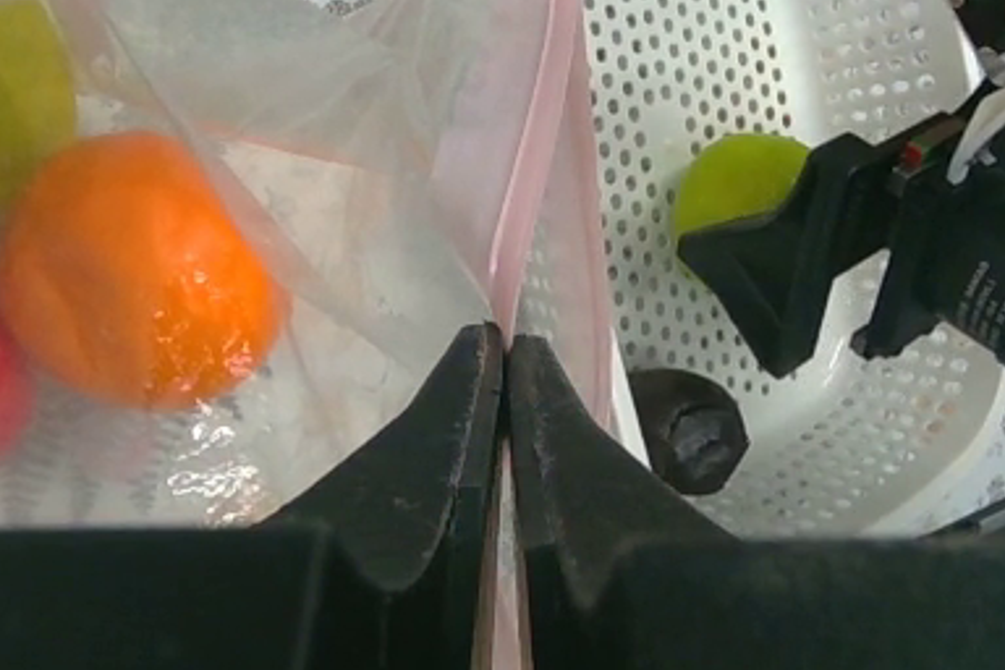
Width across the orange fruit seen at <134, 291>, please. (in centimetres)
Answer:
Roughly 6.7 centimetres
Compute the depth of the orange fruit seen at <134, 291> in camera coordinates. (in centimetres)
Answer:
Roughly 27.8 centimetres
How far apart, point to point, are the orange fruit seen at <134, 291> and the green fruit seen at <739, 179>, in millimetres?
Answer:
Roughly 266 millimetres
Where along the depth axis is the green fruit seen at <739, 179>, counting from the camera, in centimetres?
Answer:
Roughly 44.8 centimetres
